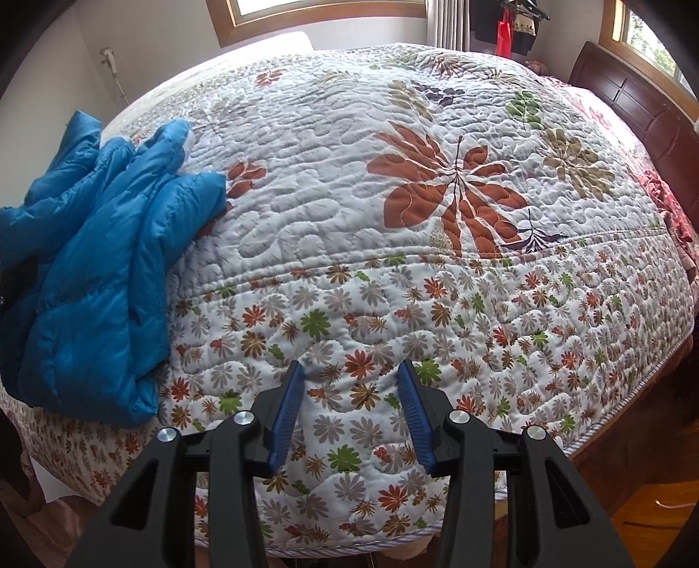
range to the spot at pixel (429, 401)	0.086 metres
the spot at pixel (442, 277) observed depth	0.150 metres
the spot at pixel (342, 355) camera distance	0.124 metres
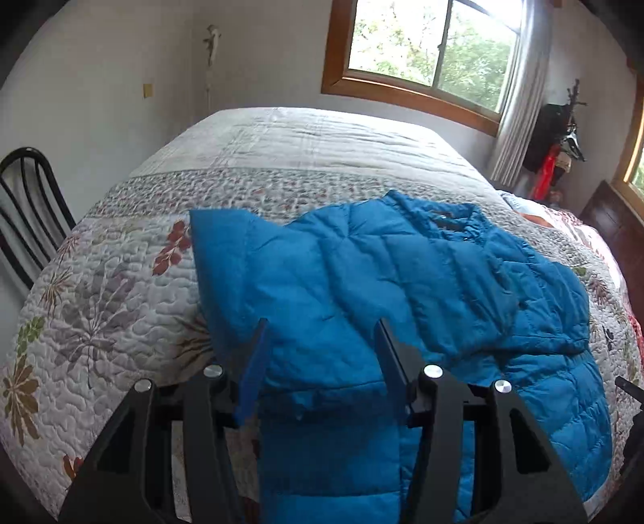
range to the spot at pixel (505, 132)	1.336 metres
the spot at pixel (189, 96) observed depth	1.248 metres
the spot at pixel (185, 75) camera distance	1.113 metres
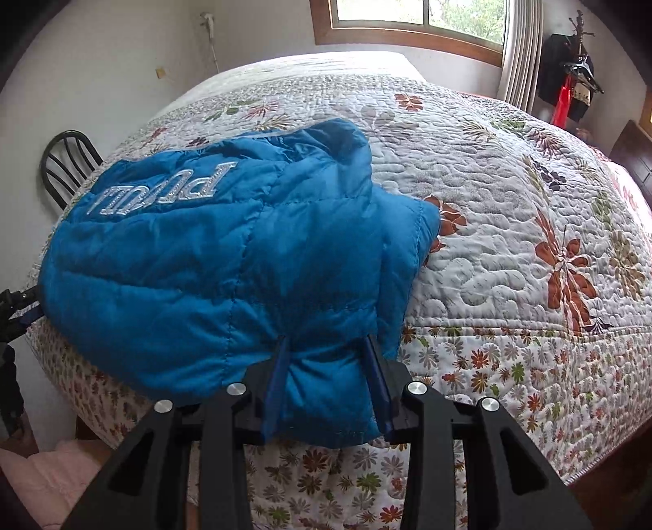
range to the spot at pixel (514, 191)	0.202 metres
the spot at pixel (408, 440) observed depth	0.066 metres
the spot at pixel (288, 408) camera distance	0.101 metres
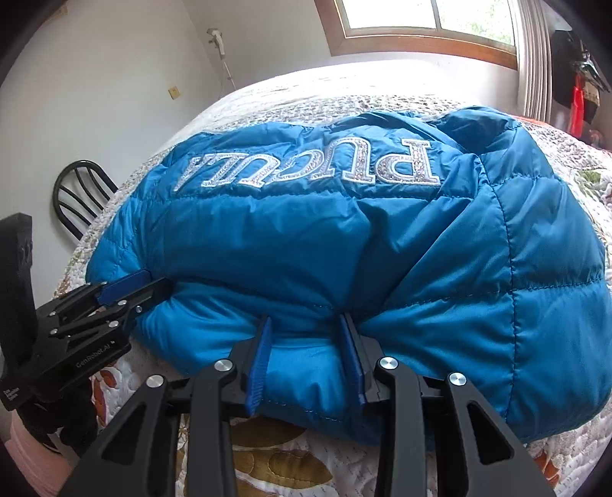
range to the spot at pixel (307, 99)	0.430 metres
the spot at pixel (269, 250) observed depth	0.125 metres
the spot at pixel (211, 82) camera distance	1.370 metres
